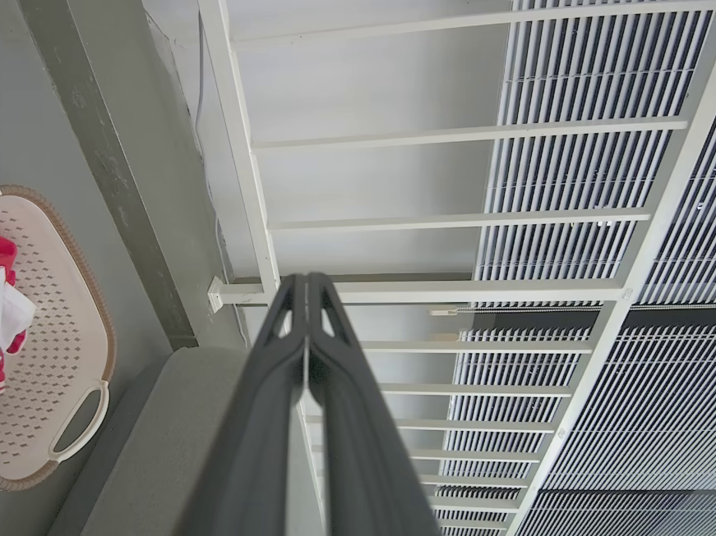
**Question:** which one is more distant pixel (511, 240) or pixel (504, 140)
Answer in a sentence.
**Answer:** Of pixel (511, 240) and pixel (504, 140), the one sitting further away is pixel (511, 240).

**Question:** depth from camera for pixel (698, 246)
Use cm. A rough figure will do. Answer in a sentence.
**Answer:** From the lens, pixel (698, 246) is about 109 cm away.

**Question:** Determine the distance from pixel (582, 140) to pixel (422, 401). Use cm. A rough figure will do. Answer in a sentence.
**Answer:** Pixel (422, 401) lies at a distance from pixel (582, 140) of about 88 cm.

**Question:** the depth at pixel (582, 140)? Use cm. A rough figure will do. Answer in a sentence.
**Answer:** Pixel (582, 140) has a depth from the camera of 84 cm.

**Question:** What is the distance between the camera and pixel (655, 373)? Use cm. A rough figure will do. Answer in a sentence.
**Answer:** Seen from the camera, pixel (655, 373) lies at a depth of 126 cm.

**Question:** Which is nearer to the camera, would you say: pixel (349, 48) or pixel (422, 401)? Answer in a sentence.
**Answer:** Looking at pixel (349, 48) and pixel (422, 401), what sits nearer the lens is pixel (349, 48).

